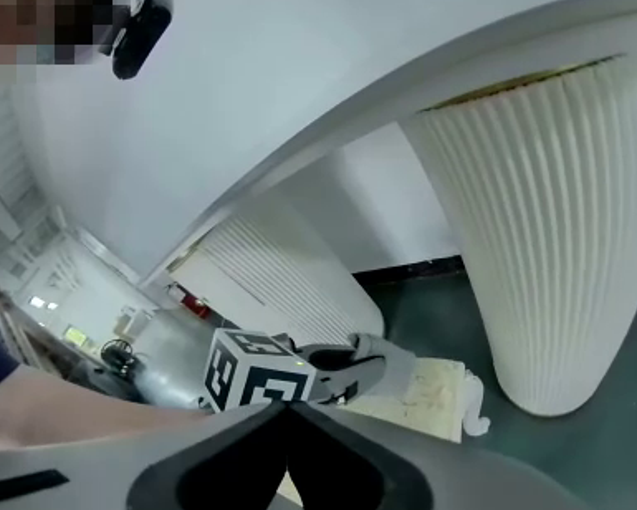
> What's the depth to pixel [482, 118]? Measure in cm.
14.2 cm.
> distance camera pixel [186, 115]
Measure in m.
0.767 m.
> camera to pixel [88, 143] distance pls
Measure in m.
1.025 m.
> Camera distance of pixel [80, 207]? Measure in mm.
1733 mm.
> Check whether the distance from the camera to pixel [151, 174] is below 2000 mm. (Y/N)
Y.
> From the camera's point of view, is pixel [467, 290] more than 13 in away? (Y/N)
Y.
